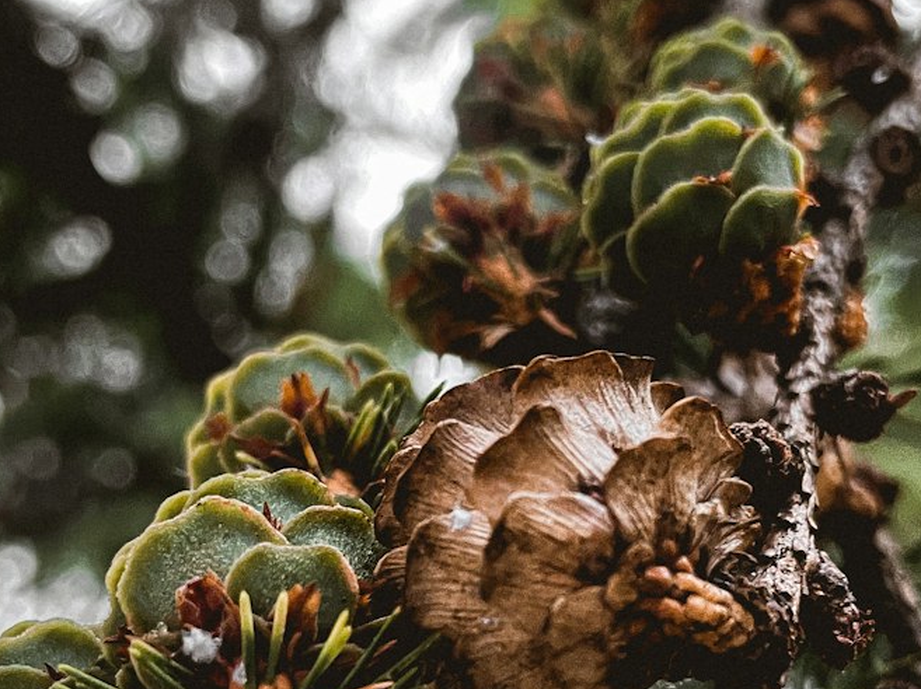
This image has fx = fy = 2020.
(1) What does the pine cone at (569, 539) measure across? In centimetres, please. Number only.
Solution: 2.5
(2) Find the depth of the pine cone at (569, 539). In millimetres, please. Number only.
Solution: 142
